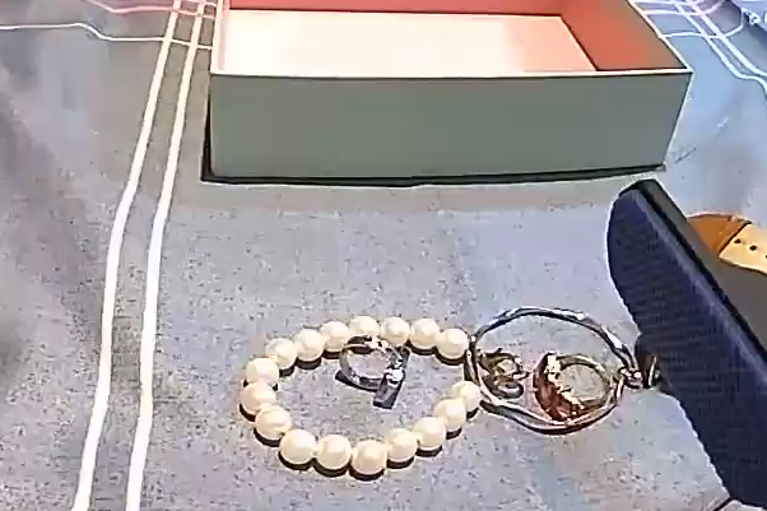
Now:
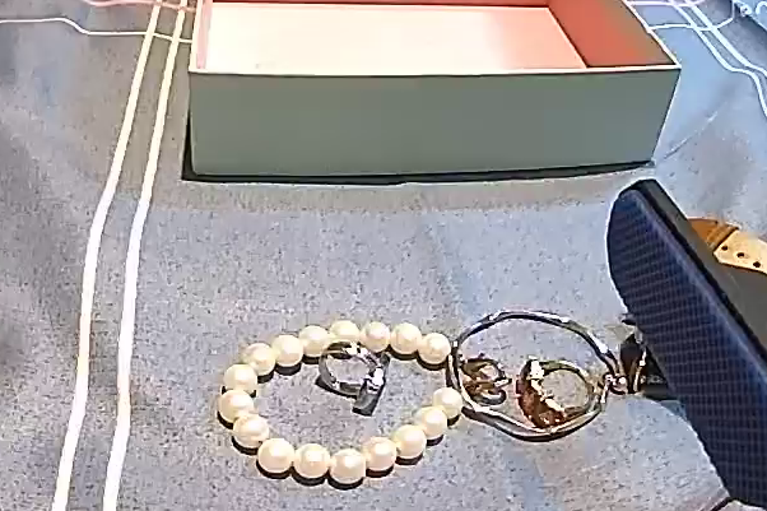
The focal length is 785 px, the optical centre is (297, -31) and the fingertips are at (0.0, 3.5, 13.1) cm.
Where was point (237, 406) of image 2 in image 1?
[259, 399]
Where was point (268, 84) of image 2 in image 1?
[287, 86]
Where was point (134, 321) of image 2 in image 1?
[156, 317]
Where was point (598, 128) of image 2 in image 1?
[611, 131]
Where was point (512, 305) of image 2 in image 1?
[529, 302]
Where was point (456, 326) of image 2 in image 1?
[474, 322]
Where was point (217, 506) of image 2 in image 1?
[240, 496]
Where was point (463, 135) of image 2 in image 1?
[478, 138]
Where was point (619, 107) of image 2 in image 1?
[632, 111]
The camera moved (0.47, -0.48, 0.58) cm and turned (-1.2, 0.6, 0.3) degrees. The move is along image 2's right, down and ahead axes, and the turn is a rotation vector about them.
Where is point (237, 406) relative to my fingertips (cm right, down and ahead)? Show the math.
Same point in image 1: (259, 399)
Lens distortion: too large to triangulate
Estimated depth ≈ 19.0 cm
Right of the camera ≈ -1.6 cm
Down from the camera ≈ 11.9 cm
From the fingertips = (right, down, depth) - fingertips = (-1.6, 11.9, 19.0) - (0.0, 3.5, 13.1) = (-1.6, 8.4, 5.9) cm
If I closed now, would that point be between the fingertips? no
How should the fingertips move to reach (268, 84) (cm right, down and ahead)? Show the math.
Same point in image 1: (287, 86)
Lens distortion: small
With the camera's turn undone = (287, 86) rotated by (1.2, -0.6, -0.3) degrees = (279, 69)
Parallax in y = 69 - 84 = -15 px
Pixels from centre = 69 - (-31) = 100 px
Depth = (focal length * move down - pixels from centre * move ahead) / parallax = (785 * (-0.48) - 100 * 0.58) / (-15) = (-376.8 - 58) / (-15) = -434.8 / (-15) = 29.0 cm
Right of the camera = (x - centre x) * depth / focal length = (268 - 297) * 29.0 / 785 = -1.1 cm
Down from the camera = (y - centre y) * depth / focal length = (84 - (-31)) * 29.0 / 785 = 4.2 cm
From the fingertips = (right, down, depth) - fingertips = (-1.1, 4.2, 29.0) - (0.0, 3.5, 13.1) = (-1.1, 0.7, 15.9) cm
If I closed now, would that point be between the fingertips? no
